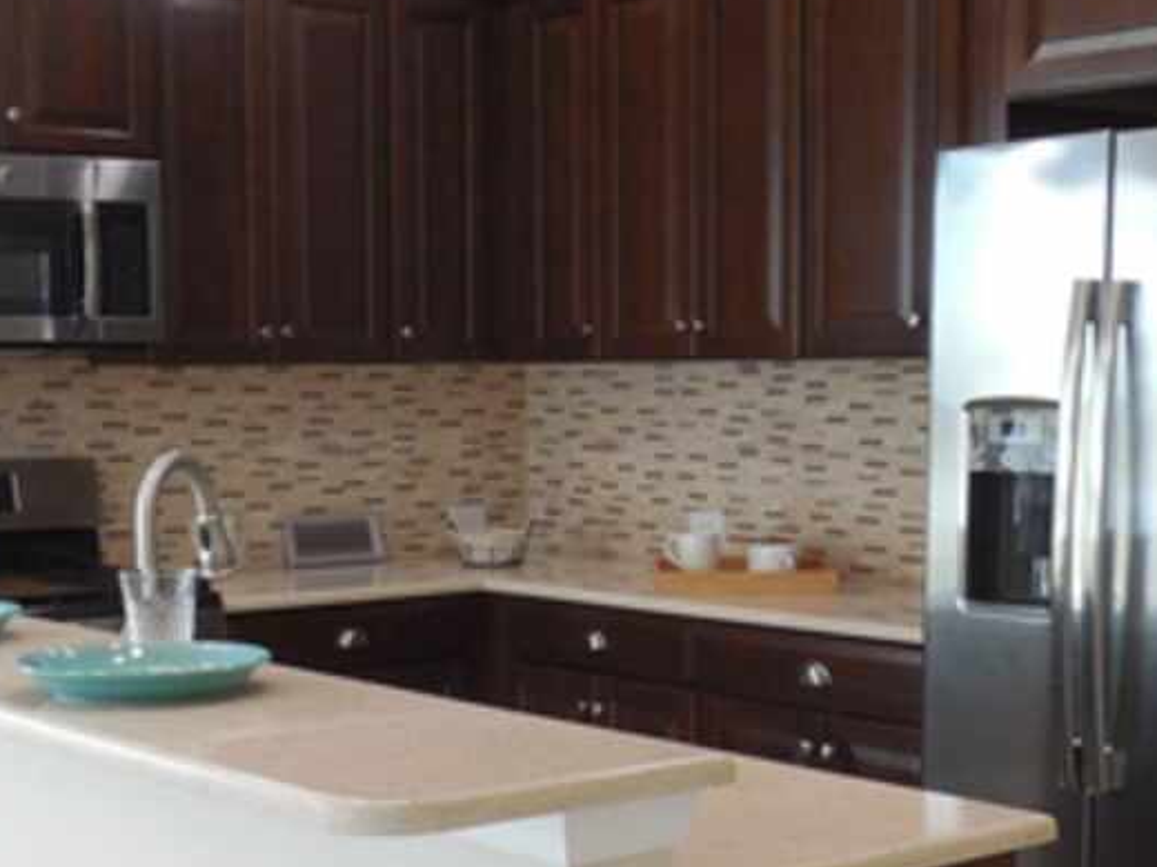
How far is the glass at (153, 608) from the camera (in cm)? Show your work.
Edge pixels: (140, 568), (140, 649)
True size ≈ 10.7 cm
Size in pixels = 649 − 568 = 81 px
Focal length ≈ 2060 px
Distance = focal length × true size ÷ size in pixels = 2060 × 10.7 ÷ 81 = 272.1 cm
